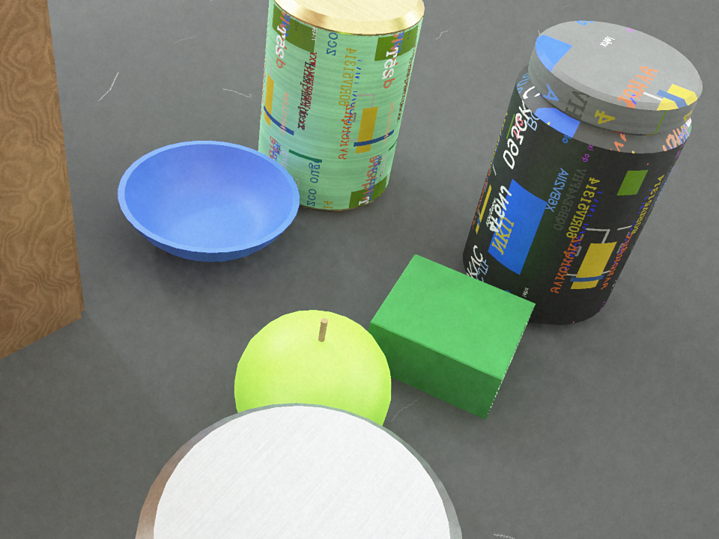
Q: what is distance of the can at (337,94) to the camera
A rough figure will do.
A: The distance between the lens and the can at (337,94) is 39 centimeters.
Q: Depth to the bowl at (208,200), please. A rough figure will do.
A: The distance from the camera to the bowl at (208,200) comes out to 43 centimeters.
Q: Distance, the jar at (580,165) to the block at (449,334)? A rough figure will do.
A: The jar at (580,165) and the block at (449,334) are 9 centimeters apart.
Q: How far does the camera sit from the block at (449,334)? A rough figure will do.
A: The block at (449,334) has a depth from the camera of 35 centimeters.
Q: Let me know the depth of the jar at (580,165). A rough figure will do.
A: Looking through the camera, the jar at (580,165) is about 33 centimeters away.
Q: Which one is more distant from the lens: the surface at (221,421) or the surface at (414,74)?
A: In terms of distance to the camera, between the surface at (221,421) and the surface at (414,74) the larger belongs to the surface at (414,74).
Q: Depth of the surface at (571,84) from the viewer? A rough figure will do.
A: From where the picture was taken, the surface at (571,84) is about 32 centimeters away.
